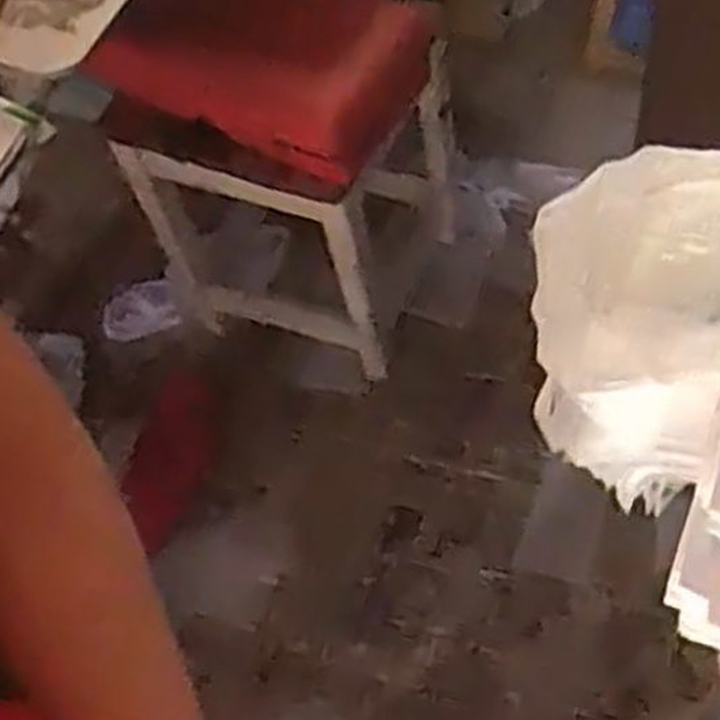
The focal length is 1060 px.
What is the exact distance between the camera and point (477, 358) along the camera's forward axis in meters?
1.551

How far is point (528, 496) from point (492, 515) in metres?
0.058

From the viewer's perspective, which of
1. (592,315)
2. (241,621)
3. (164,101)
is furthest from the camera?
(241,621)

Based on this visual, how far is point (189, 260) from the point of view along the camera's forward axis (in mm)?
1500

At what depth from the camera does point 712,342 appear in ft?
1.714

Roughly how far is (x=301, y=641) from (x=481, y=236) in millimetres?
692

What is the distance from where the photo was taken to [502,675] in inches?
53.54

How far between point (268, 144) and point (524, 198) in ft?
1.983

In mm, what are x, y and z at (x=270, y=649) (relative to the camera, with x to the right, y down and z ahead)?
(-114, 383, 1448)

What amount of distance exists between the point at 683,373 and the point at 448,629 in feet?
3.173

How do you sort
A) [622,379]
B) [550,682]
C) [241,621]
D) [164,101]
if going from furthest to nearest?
[241,621]
[550,682]
[164,101]
[622,379]

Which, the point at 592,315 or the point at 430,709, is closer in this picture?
the point at 592,315

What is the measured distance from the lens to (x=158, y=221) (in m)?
1.386

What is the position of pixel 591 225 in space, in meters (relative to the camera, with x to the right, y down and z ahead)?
(0.140, -0.081, 0.622)

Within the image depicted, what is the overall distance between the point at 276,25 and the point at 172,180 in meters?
0.250

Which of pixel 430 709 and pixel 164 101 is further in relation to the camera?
pixel 430 709

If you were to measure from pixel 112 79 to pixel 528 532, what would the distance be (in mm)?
784

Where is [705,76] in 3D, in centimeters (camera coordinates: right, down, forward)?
(56.1, -46.1, 164.2)

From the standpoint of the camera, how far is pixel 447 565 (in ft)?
4.768

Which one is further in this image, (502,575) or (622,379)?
(502,575)

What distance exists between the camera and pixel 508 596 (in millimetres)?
1416

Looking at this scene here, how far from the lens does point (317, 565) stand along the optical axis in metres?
1.498

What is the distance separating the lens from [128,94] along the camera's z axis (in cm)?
123.7
